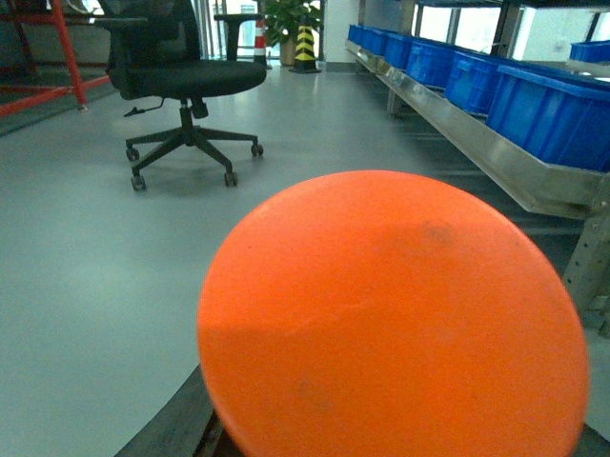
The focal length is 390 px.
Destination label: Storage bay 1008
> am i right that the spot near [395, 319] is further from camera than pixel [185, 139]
No.
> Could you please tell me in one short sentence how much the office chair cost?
I'm afraid the photo can't show what the chair cost.
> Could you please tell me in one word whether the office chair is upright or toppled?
Upright
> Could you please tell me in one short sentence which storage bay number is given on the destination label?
The label gives storage bay 1008.
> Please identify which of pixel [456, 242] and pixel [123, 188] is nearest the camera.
Pixel [456, 242].
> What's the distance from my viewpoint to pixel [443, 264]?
74 mm.
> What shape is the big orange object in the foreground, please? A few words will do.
Rounded, like a ball
